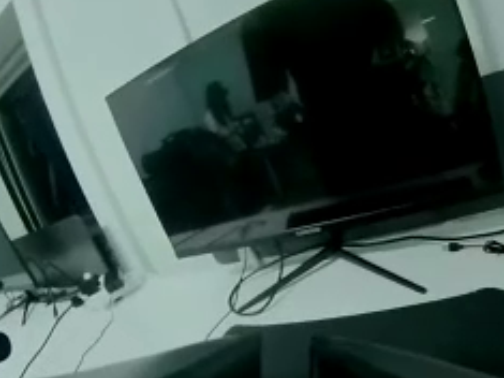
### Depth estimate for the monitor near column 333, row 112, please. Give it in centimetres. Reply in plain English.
The camera is separated from the monitor near column 333, row 112 by 46.1 cm.

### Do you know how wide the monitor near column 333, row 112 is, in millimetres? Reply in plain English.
The monitor near column 333, row 112 measures 374 mm across.

